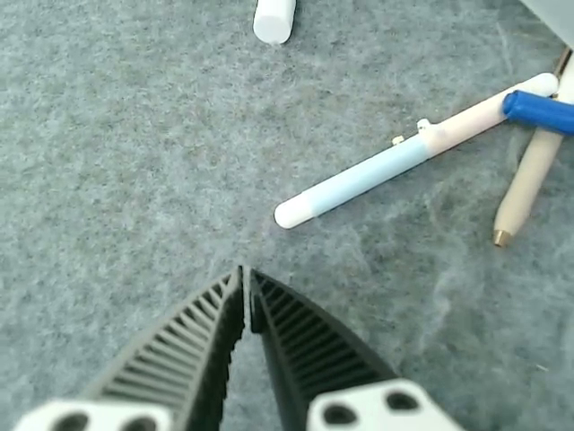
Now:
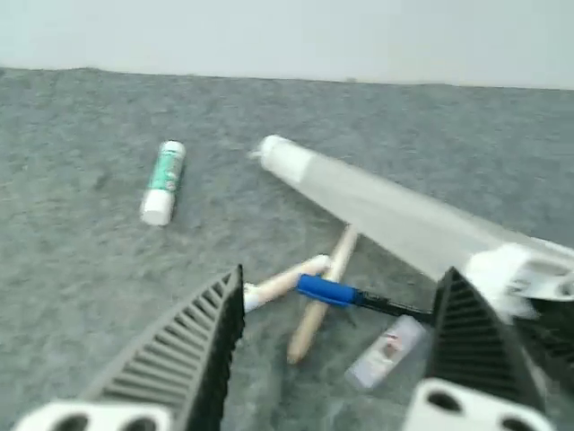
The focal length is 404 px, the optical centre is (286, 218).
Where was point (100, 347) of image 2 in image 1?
[214, 210]
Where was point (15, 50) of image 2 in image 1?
out of view
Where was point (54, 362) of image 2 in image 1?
[158, 227]
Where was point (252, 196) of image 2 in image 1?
out of view
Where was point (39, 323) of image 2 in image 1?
[136, 180]
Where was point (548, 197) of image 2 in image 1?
out of view
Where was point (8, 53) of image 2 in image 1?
out of view
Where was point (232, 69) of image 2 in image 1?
out of view
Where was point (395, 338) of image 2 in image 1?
out of view
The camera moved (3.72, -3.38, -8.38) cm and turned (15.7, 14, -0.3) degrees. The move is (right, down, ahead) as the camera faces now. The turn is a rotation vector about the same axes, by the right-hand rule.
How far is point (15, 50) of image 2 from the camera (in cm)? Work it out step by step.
Same point in image 1: out of view, so can't triangulate
Depth by eye: about 38.5 cm
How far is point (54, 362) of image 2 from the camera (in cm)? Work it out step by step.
Same point in image 1: (158, 227)
Lens distortion: small
With the camera's turn undone = (158, 227) rotated by (-15.7, -14, 0.3) degrees = (27, 349)
Shift in x = 27 - 54 = -27 px
Pixels from centre = 27 - 286 = -259 px
Depth = (focal length * move right - pixels from centre * move ahead) / shift = (404 * 3.72 - (-259) * (-8.38)) / (-27) = (1502.88 - 2170.42) / (-27) = -667.54 / (-27) = 24.7 cm
